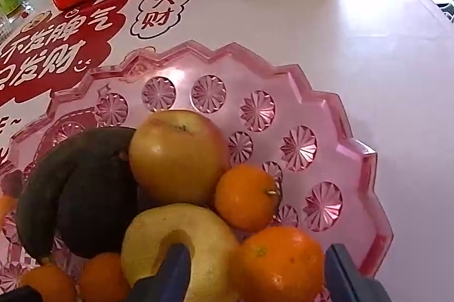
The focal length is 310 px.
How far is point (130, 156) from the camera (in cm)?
18.9
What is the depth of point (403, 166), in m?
0.233
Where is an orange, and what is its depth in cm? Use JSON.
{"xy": [277, 270], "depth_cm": 13.3}
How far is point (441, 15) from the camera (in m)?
0.348
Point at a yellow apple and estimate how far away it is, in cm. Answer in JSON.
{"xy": [177, 152], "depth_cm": 17.6}
